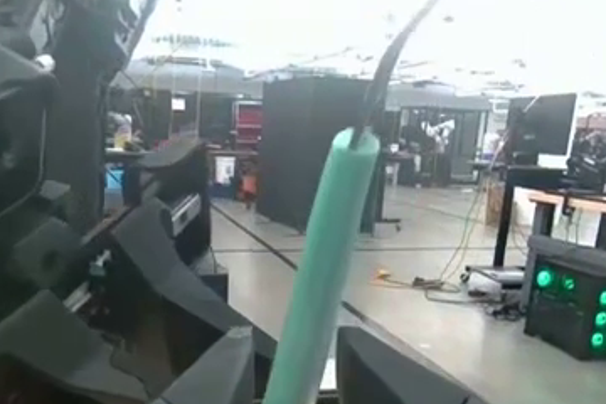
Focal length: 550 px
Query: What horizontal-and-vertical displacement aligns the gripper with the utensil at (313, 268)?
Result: The gripper is lined up with the utensil at (313, 268) once it moves 0.3 centimeters to the right and 1.3 centimeters up.
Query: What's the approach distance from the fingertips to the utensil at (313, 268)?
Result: Along the gripper's pointing direction, the utensil at (313, 268) lies ahead of the fingertips by 1.5 centimeters.
